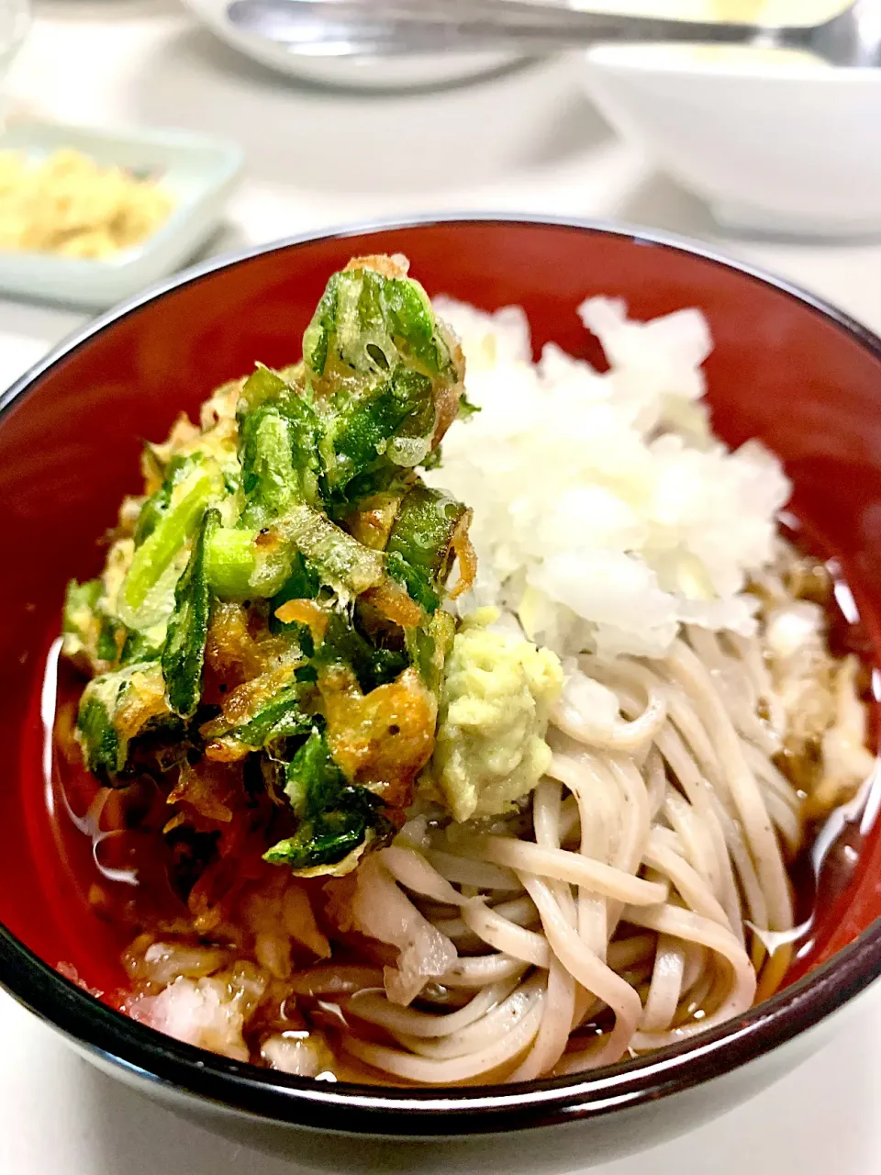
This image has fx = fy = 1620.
[request] What depth would a depth sensor at the camera report for the crispy fried vegetable at (285, 599) in centimeters?
[reply] about 17.3 cm
[request] Measure how far the surface at (590, 786) and the crispy fried vegetable at (285, 599) are from each other. Measure in centimeters.
[reply] about 4.6 cm
[request] Distance of the surface at (709, 788) relative to the surface at (870, 671) in centimeters?
[reply] about 3.1 cm
[request] Estimate depth: the surface at (870, 671). Measure in centimeters.
[reply] about 21.8 cm
